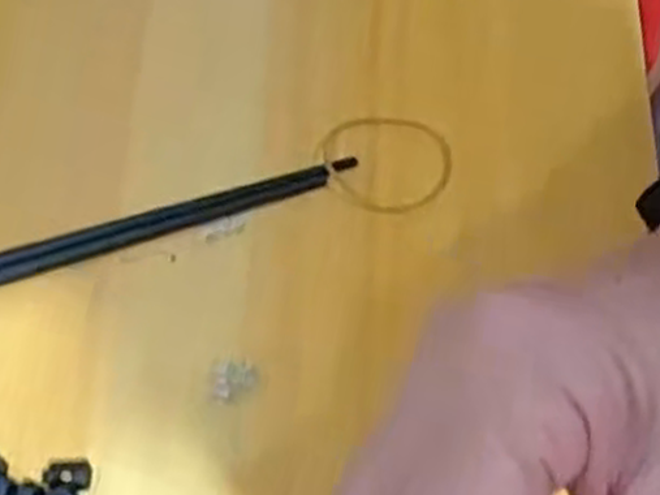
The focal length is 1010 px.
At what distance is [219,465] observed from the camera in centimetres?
35.2

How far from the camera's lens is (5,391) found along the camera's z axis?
14.60 inches

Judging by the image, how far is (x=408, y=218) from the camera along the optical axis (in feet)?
1.258

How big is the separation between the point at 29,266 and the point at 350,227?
11.8 cm

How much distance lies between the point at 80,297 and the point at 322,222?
91mm

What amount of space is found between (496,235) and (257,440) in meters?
0.113

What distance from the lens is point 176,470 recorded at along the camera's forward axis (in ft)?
1.159

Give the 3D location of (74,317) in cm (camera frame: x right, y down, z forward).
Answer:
(-9.0, 2.4, 37.7)

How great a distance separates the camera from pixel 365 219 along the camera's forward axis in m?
0.385

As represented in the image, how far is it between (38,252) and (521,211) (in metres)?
0.180

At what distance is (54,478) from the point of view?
354 mm

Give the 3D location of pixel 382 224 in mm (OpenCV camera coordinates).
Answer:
(20, -9, 383)

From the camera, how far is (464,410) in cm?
19.5

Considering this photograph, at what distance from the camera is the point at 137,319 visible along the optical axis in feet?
1.230

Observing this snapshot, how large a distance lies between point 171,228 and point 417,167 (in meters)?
0.097

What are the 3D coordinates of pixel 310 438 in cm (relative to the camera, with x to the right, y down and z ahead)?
(-0.6, 6.4, 35.0)

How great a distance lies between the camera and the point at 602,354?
19.2 centimetres
